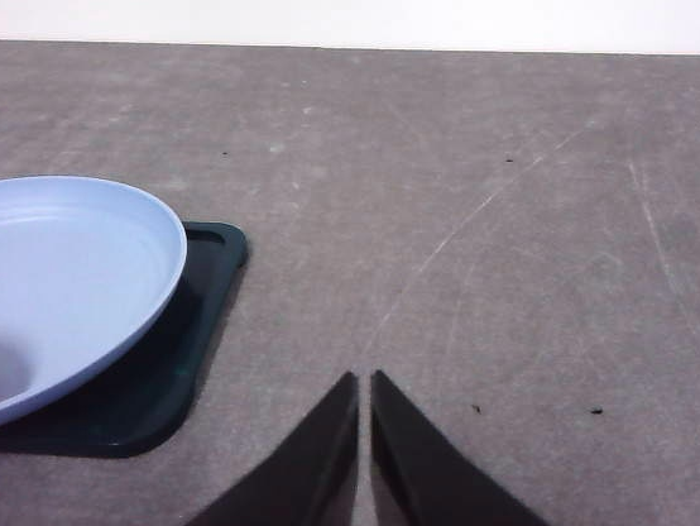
> The point at <446, 240>: more than 70 cm from the lens or not?
A) No B) Yes
A
> camera to the point at <220, 307> distance pls
A) 30.0 cm B) 50.0 cm
A
> What's the z-distance of the point at <332, 111> from the camera?
A) 24.2 cm B) 52.2 cm C) 11.2 cm
B
> I'm trying to tell which is farther from the camera, the point at <637, 431> or the point at <72, 79>.
A) the point at <72, 79> B) the point at <637, 431>
A
> Based on this photo, what's the distance between the point at <637, 431> and the point at <220, 307>?
A) 3.3 cm B) 20.4 cm C) 11.1 cm D) 6.1 cm
B
> Estimate how far from the lens the point at <634, 477> is.
A) 11.5 cm B) 22.8 cm C) 45.2 cm
B
> At what distance from the camera does the point at <425, 254> appear?
A) 34.6 cm B) 23.3 cm
A
